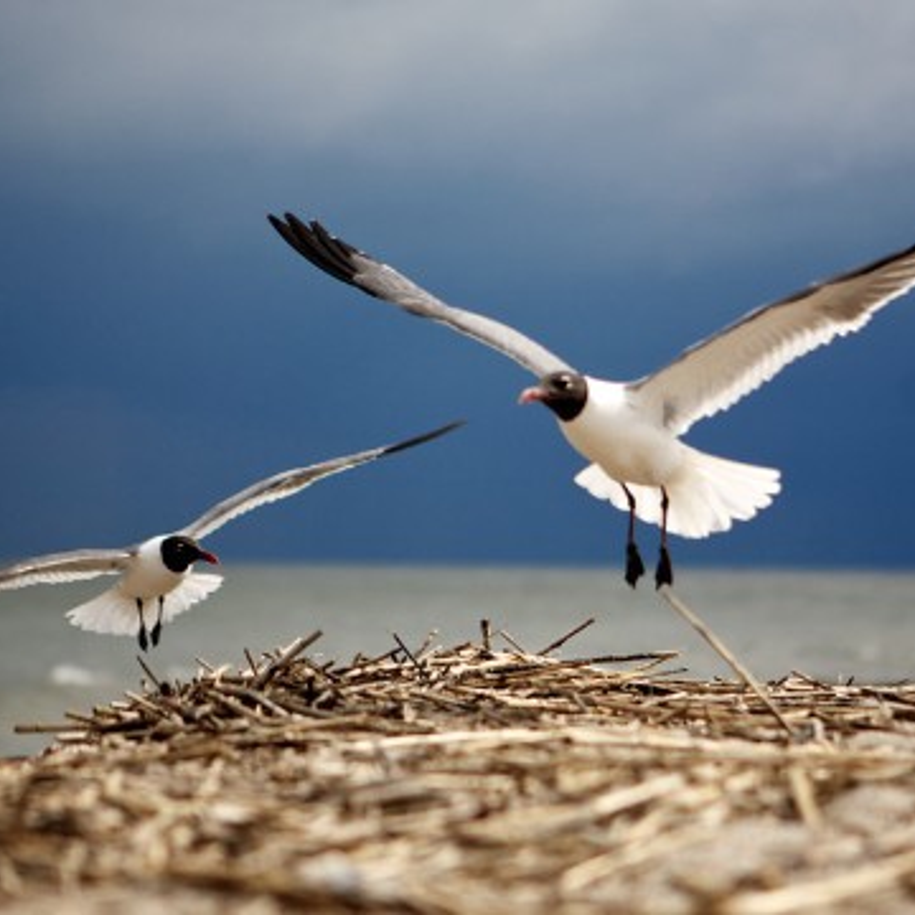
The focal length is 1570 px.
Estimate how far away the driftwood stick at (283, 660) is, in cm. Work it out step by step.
Opposite edges: (252, 688), (317, 629)
Actual size ≈ 28.4 cm
Size in pixels = sqrt((317 - 252)^2 + (688 - 629)^2) = 88 px
Distance = focal length * actual size / size in pixels = 1570 * 28.4 / 88 = 506.7 cm
